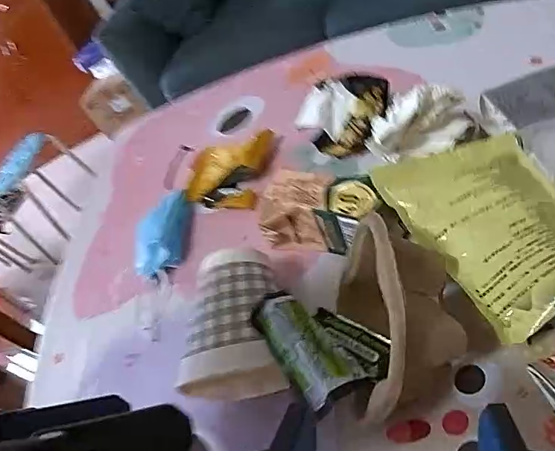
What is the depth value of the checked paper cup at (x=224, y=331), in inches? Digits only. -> 10.3
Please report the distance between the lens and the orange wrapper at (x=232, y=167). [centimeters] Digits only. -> 40.2
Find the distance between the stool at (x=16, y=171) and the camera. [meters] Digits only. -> 1.460
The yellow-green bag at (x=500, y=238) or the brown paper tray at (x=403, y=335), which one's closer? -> brown paper tray
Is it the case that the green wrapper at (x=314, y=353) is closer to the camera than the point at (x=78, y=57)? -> Yes.
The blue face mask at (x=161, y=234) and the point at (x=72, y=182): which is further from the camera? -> point at (x=72, y=182)
